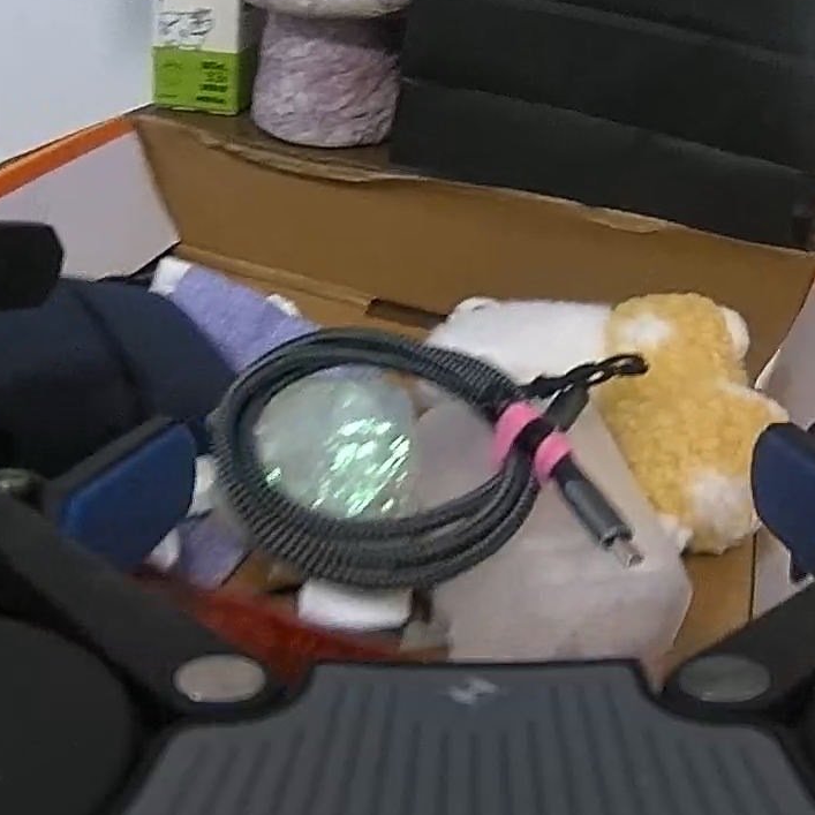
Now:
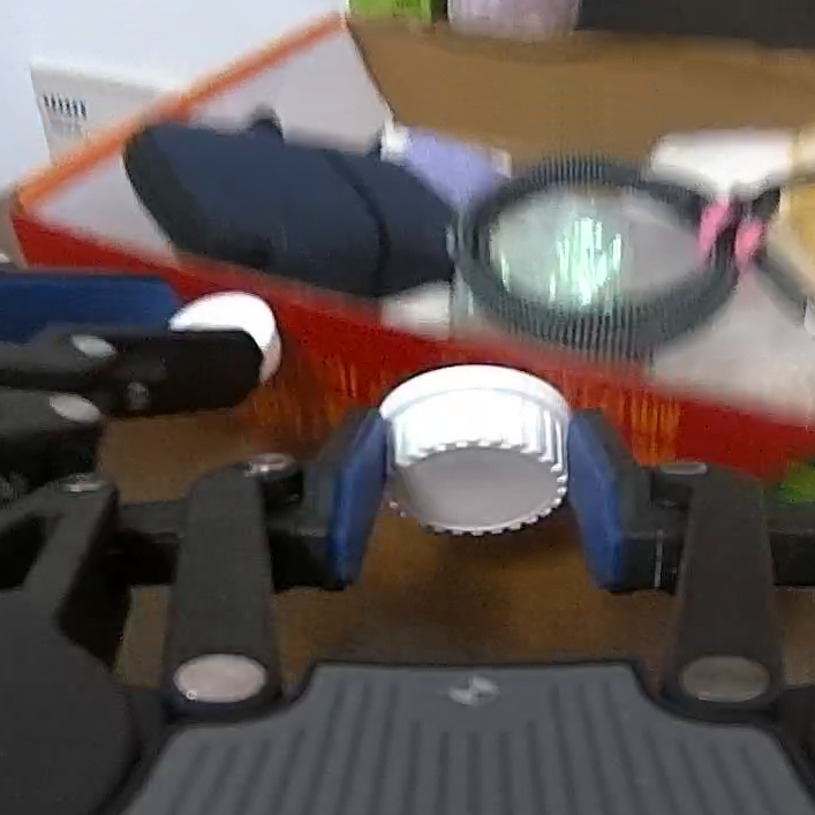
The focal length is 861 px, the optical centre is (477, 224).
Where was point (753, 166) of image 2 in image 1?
[562, 349]
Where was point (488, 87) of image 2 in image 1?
[279, 213]
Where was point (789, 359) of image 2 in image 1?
[592, 583]
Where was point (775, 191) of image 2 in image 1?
[585, 379]
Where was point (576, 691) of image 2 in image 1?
on the gripper
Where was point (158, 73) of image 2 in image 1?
out of view
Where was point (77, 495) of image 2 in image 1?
on the gripper
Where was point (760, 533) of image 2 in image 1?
on the gripper
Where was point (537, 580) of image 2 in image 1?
hidden
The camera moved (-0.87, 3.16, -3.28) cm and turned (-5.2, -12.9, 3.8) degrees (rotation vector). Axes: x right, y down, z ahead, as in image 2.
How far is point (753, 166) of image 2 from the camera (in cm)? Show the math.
Match in image 1: (562, 349)
Lens distortion: too large to triangulate
Depth ≈ 31.6 cm
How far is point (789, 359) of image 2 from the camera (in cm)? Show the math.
Match in image 1: (592, 583)
Lens distortion: too large to triangulate
Depth ≈ 22.8 cm
